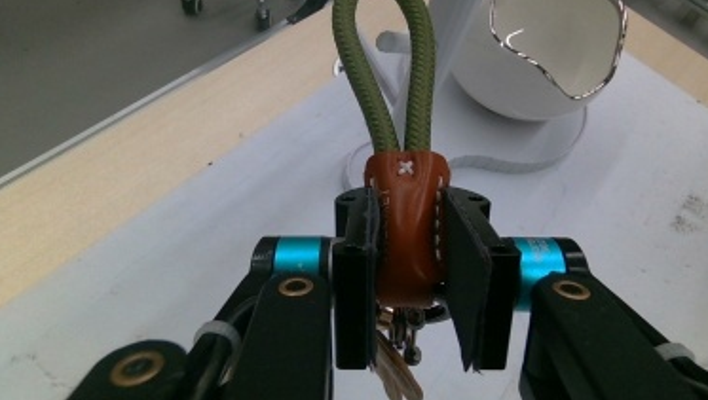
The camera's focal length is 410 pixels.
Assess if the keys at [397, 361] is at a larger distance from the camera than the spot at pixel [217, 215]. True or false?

false

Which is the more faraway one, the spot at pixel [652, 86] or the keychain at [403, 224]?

The spot at pixel [652, 86] is further away.

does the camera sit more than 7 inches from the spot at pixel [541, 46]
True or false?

true

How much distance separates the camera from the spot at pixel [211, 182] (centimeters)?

The spot at pixel [211, 182] sits about 28.4 centimeters away.

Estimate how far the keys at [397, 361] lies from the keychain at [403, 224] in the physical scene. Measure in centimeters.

My estimate is 4.0 centimeters.

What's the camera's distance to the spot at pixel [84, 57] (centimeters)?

It's about 110.3 centimeters away.

